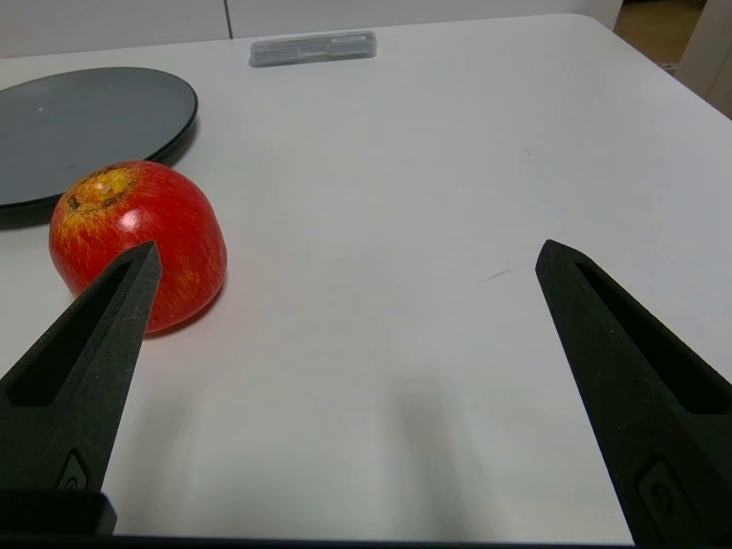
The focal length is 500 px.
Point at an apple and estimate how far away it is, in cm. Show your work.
Location: (136, 203)
Edges: (59, 199), (222, 284)
Apparent size = sqrt((222 - 59)^2 + (284 - 199)^2) = 184 px
True size ≈ 8.4 cm
Distance from the camera = focal length * true size / apparent size = 500 * 8.4 / 184 = 22.8 cm
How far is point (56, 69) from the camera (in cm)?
56.4
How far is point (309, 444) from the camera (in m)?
0.195
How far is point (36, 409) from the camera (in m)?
0.077
